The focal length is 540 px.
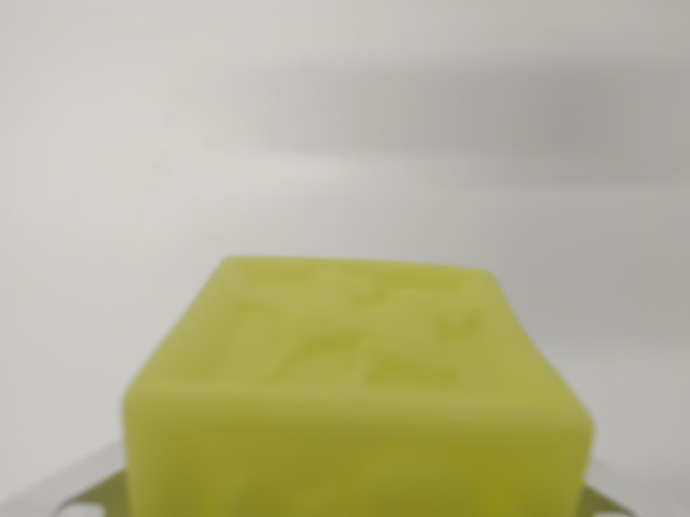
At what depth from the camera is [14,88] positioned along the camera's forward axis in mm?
331

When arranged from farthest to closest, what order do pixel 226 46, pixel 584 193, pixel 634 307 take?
1. pixel 634 307
2. pixel 584 193
3. pixel 226 46

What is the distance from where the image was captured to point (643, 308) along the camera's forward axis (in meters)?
0.37

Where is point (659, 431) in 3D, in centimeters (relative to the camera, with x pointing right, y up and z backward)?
(22.4, -12.6, -40.3)

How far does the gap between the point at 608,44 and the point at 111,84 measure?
0.30 meters

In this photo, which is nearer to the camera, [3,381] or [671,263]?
[671,263]

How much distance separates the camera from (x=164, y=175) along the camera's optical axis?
0.35 m

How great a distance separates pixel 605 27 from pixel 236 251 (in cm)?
26.2

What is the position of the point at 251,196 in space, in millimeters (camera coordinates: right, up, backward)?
(-65, 41, -351)

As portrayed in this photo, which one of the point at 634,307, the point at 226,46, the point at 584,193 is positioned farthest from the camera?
the point at 634,307

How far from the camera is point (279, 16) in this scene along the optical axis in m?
0.32

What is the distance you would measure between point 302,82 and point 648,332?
0.29 metres

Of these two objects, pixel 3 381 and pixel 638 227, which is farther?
pixel 3 381

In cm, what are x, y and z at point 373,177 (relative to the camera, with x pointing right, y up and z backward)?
(1.3, 5.3, -34.7)

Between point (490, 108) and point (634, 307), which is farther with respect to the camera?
point (634, 307)

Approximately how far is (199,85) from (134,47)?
0.04m

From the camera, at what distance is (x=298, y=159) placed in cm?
34.3

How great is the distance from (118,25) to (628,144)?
314 mm

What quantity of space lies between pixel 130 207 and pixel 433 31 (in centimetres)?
21.7

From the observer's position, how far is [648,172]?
13.60 inches

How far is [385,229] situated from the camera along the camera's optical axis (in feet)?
1.17

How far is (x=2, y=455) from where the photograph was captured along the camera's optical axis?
41.2 centimetres

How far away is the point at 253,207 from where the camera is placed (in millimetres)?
353
